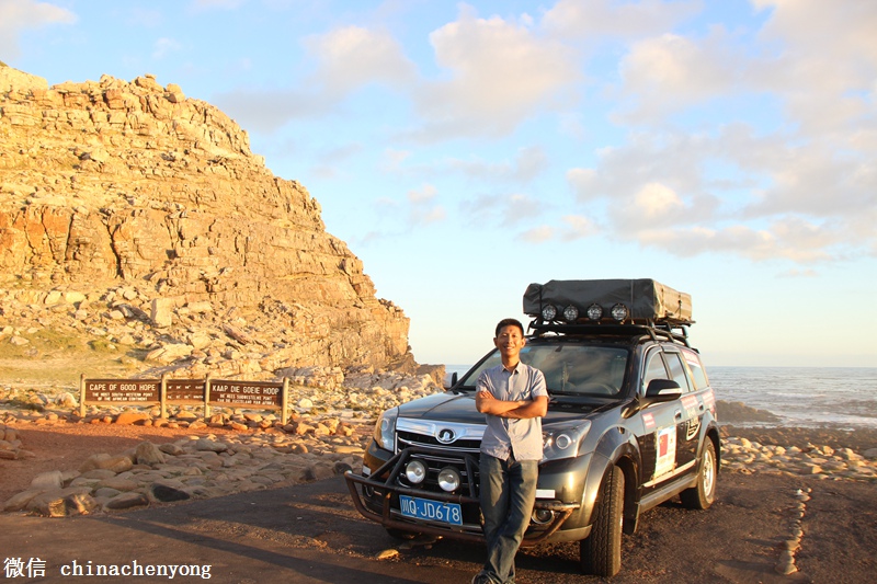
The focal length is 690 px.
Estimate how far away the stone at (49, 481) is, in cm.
837.5
